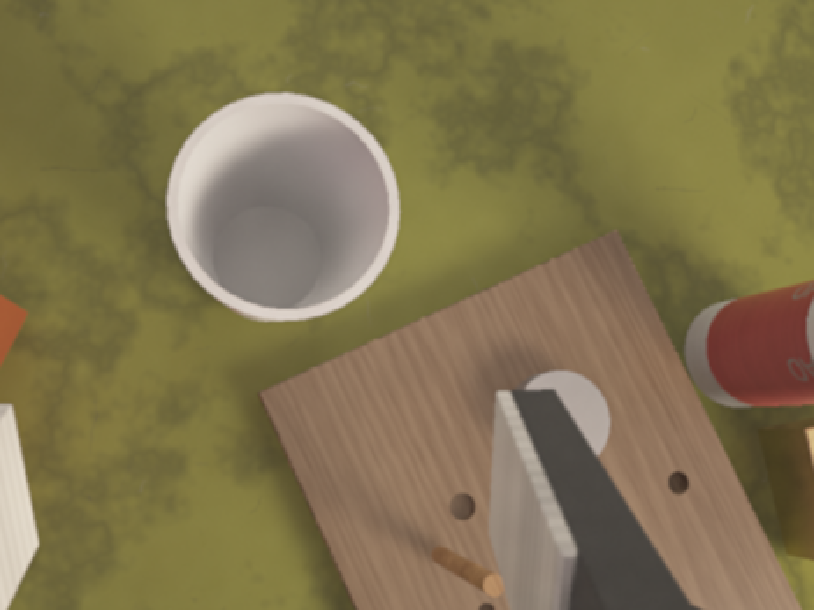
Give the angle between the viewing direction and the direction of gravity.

15 deg.

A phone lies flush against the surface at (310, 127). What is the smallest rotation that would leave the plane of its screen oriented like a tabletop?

83 deg.

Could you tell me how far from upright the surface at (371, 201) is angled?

7 deg.

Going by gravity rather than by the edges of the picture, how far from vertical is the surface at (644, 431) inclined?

90 deg.

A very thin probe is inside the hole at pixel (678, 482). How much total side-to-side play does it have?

1 cm.

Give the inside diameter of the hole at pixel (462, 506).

1 cm.

